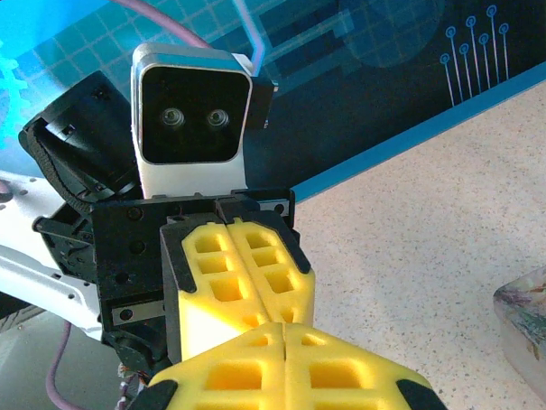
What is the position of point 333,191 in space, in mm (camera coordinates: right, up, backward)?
(107, 25, -627)

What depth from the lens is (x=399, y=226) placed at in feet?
1.62

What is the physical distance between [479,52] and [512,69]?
0.09 meters

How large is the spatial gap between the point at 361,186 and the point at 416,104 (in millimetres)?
212

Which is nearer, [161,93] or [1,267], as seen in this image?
[161,93]

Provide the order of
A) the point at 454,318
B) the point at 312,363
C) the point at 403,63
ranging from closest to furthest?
1. the point at 312,363
2. the point at 454,318
3. the point at 403,63

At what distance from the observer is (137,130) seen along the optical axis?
137mm

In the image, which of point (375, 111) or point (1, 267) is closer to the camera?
point (1, 267)

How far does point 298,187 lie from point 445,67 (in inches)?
13.69

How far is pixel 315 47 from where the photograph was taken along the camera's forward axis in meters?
0.59

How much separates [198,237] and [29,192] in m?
0.24

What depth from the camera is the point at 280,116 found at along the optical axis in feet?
2.10

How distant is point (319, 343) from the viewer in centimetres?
7.8

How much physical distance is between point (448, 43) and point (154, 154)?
25.43 inches

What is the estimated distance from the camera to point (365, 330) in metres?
0.40

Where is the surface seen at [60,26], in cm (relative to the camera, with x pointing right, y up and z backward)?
(-30.8, 25.9, -51.8)

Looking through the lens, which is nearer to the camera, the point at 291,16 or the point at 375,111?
the point at 291,16

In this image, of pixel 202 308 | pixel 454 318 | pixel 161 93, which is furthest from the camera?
pixel 454 318

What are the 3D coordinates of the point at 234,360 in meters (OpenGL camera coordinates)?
(-0.008, -0.032, -0.071)

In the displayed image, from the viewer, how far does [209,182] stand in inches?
6.48

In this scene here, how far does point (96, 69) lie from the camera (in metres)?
0.55

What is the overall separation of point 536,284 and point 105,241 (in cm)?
30.2

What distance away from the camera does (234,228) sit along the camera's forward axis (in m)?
0.14
